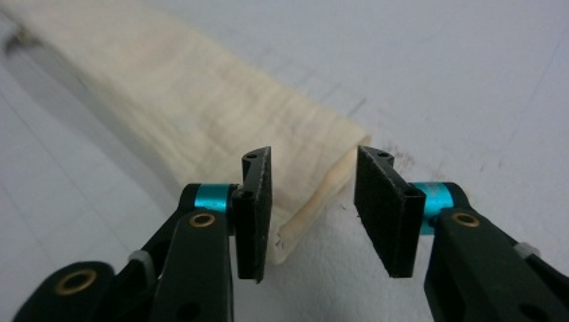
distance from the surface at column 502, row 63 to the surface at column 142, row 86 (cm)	22.5
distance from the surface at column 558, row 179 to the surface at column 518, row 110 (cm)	4.7
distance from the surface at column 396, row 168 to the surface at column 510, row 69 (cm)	12.1
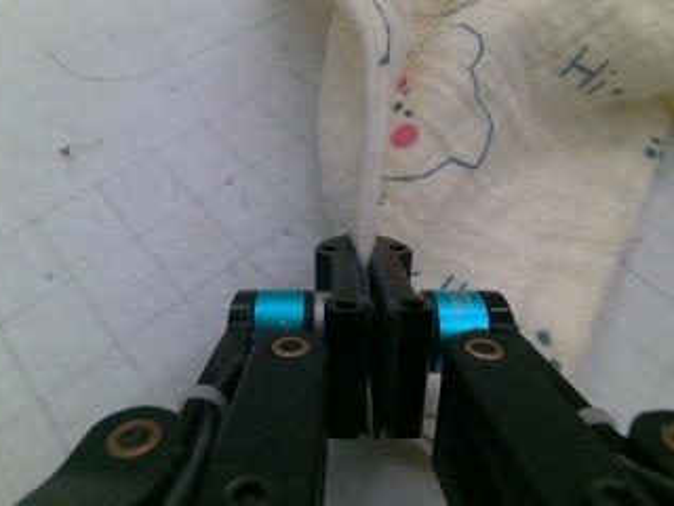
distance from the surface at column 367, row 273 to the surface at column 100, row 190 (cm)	8.9
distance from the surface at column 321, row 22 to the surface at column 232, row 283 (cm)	12.1
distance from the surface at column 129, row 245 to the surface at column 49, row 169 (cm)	4.0
